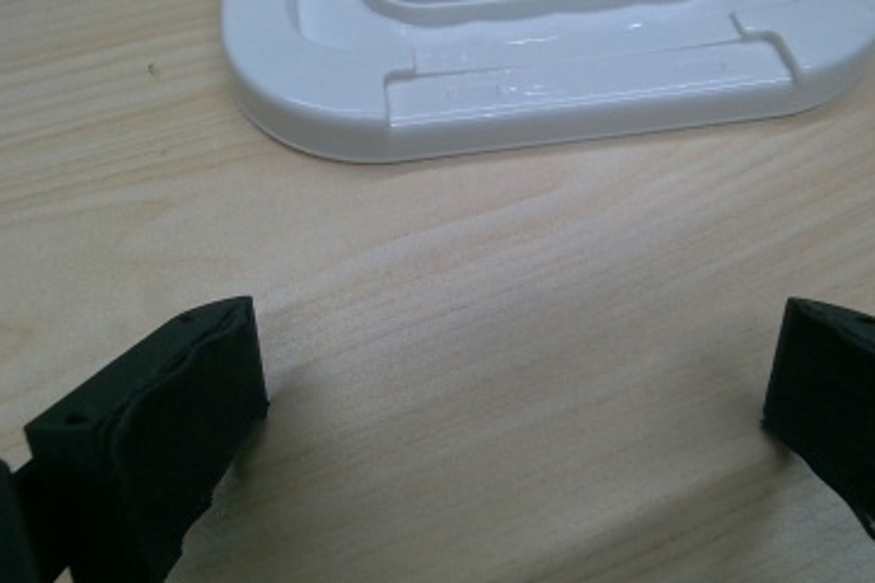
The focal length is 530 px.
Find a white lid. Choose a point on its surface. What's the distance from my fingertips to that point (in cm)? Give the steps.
Where the fingertips would meet: pixel (514, 321), depth: about 11.2 cm
White lid: pixel (535, 74), depth: about 12.0 cm
Forward = object depth - fingertip depth = 12.0 - 11.2 = 0.8 cm
Right of the fingertips: about 0.6 cm
Down from the fingertips: about -5.6 cm
Total distance = sqrt(forward^2 + right^2 + down^2) = sqrt(0.8^2 + 0.6^2 + (-5.6)^2) = 5.7 cm
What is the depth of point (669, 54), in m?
0.122
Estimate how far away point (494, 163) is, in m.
0.122
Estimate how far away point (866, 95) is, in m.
0.131
